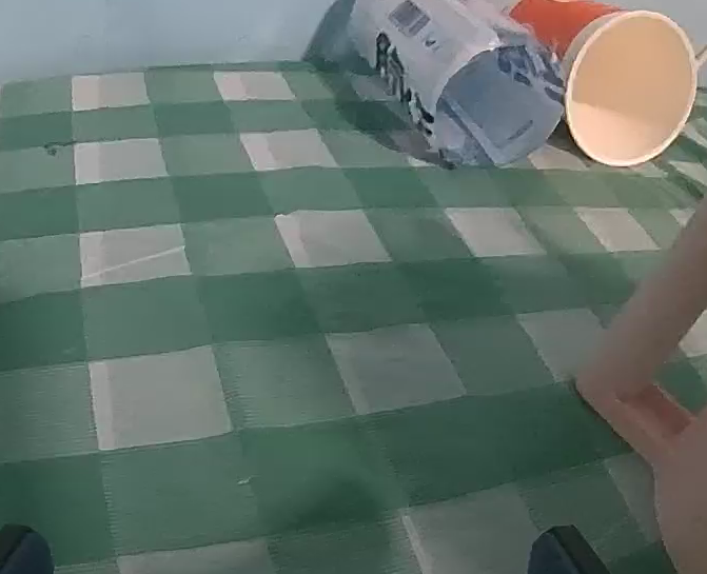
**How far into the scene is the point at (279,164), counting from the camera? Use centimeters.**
25.8 centimeters

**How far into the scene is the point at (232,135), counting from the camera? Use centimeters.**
26.8 centimeters

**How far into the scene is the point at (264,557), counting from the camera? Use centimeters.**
14.1 centimeters

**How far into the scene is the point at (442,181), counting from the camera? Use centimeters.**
27.5 centimeters

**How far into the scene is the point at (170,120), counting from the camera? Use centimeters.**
26.9 centimeters

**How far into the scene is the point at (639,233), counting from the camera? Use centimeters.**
28.5 centimeters

